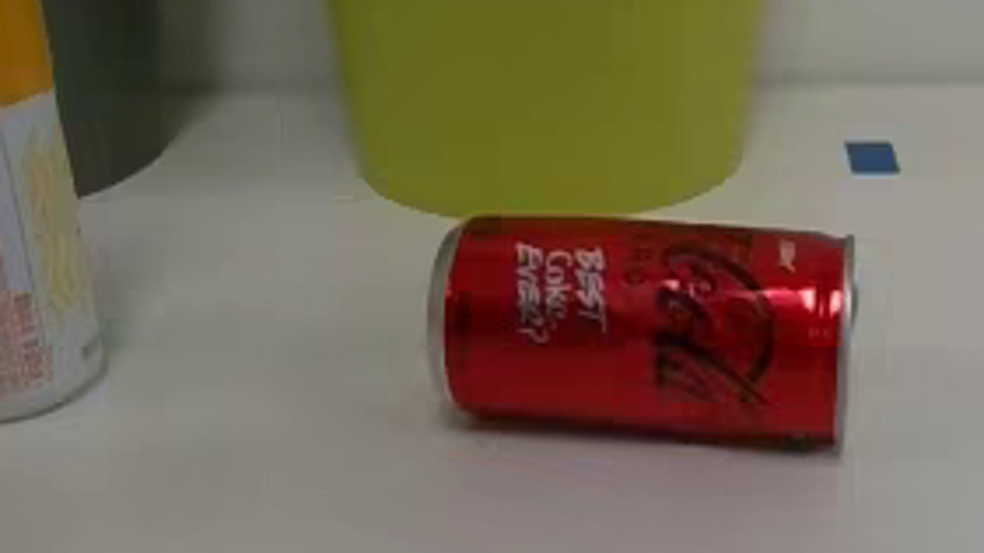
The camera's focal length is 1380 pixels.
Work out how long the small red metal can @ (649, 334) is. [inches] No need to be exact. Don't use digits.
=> Four inches
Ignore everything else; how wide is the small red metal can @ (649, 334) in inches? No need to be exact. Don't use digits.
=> Two inches
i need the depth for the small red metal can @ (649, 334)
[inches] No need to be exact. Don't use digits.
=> Thirteen inches
